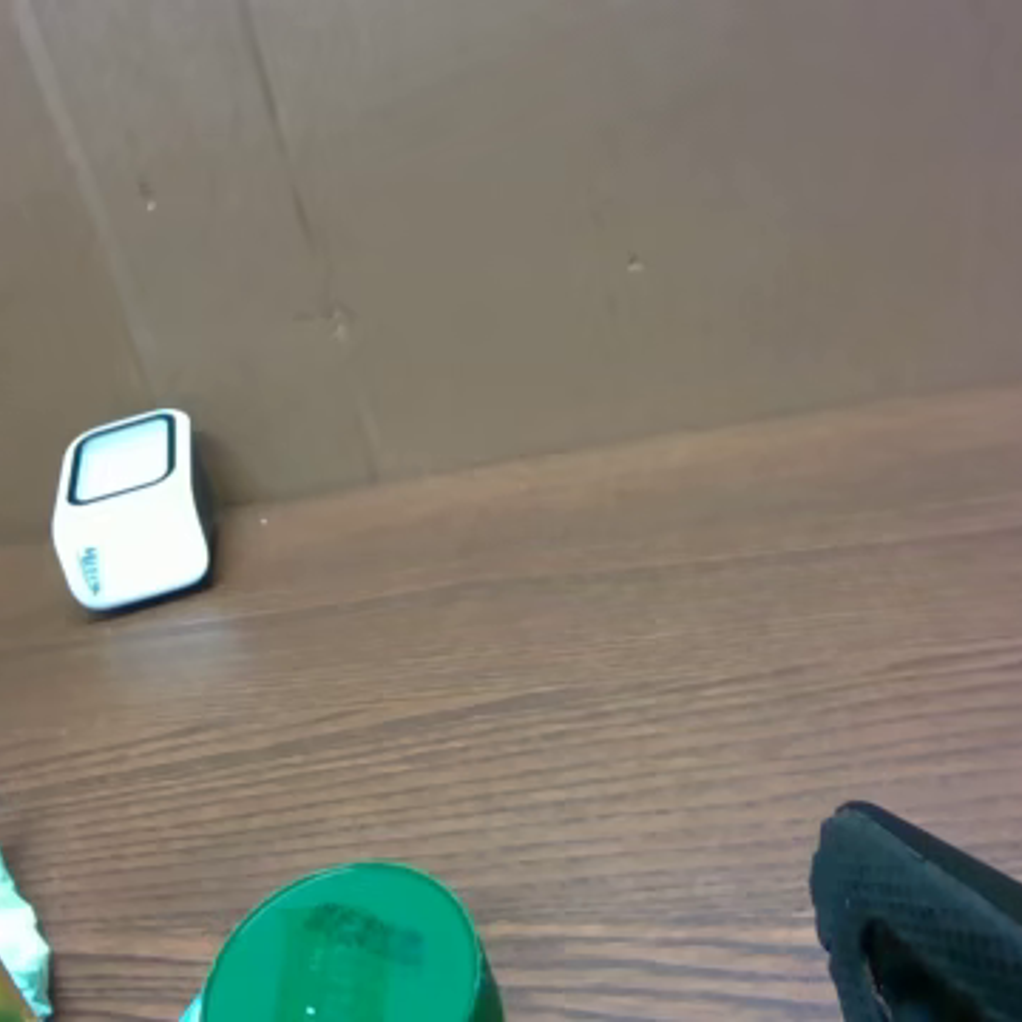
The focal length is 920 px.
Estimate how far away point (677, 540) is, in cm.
48.6
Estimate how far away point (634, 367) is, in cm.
59.2
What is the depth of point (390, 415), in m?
0.64
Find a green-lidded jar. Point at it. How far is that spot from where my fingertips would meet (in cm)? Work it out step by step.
Where the fingertips would meet: at (373, 845), depth ≈ 9.5 cm
Green-lidded jar: at (356, 949), depth ≈ 20.9 cm
Forward = object depth − fingertip depth = 20.9 − 9.5 = 11.4 cm
Right of the fingertips ≈ -0.4 cm
Down from the fingertips ≈ 6.6 cm
Straight-line distance = √(forward² + right² + down²) = √(11.4² + (-0.4)² + 6.6²) = 13.2 cm
